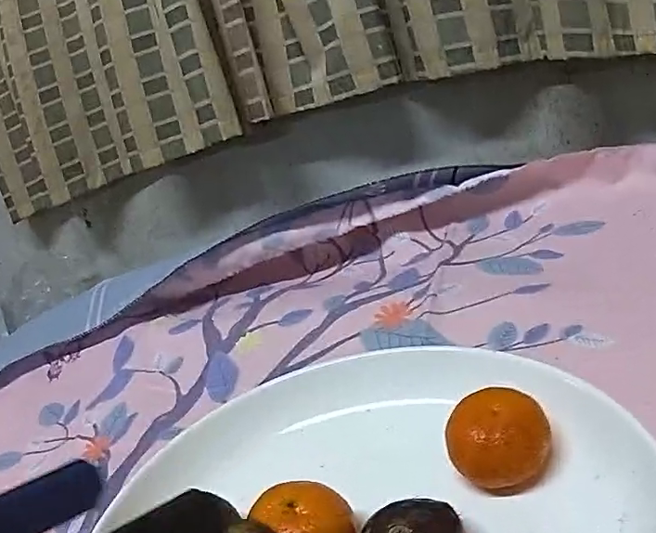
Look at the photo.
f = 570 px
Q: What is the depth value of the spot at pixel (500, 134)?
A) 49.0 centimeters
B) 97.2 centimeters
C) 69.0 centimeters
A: B
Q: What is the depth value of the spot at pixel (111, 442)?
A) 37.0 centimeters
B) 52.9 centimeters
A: A
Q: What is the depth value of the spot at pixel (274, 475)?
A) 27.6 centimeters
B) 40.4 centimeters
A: A
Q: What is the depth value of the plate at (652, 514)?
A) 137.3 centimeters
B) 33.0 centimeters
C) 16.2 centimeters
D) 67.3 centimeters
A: C
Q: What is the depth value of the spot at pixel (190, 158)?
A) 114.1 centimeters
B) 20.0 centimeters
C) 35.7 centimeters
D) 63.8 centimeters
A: A
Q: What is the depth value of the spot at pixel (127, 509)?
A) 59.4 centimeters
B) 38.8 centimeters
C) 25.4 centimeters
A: C
